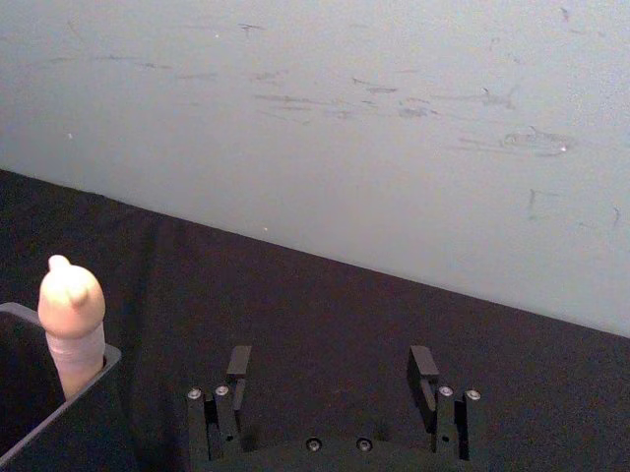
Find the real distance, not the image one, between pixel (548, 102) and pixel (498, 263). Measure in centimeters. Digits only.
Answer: 14.4
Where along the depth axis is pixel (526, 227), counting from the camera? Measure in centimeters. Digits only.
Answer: 33.6
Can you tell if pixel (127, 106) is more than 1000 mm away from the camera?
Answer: nope
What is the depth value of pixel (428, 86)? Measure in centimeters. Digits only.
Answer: 31.4
